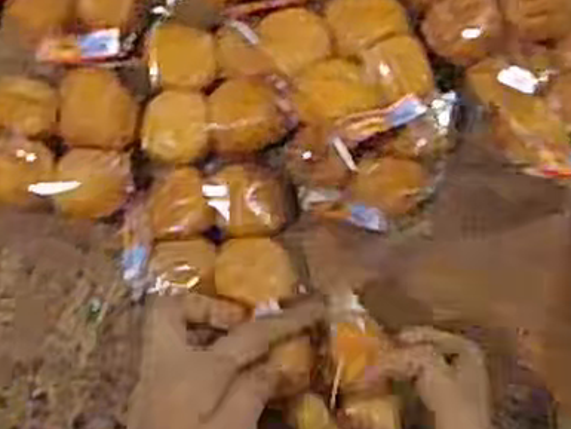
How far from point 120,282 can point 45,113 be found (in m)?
0.116

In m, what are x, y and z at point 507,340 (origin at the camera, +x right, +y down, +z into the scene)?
(0.140, 0.079, 0.660)

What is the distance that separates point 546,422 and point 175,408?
245mm

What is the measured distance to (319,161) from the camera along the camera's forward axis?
0.646 m

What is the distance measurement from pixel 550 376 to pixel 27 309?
0.330m

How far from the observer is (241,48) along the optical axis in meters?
0.647

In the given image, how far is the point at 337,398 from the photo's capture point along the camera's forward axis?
0.568m

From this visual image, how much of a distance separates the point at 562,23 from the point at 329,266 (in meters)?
0.209

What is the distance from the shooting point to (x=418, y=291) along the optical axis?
2.154 ft

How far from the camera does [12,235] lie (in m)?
0.671

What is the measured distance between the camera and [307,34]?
2.058 ft

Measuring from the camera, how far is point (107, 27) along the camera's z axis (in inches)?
26.14

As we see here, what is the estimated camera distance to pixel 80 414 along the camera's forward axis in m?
0.662

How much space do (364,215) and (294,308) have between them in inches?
3.04

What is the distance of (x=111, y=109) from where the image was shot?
661mm

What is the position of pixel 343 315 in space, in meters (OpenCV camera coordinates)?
(0.033, 0.056, 0.596)

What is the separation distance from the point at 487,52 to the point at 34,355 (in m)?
0.338

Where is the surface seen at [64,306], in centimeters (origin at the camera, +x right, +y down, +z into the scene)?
(-13.7, 5.6, 66.7)
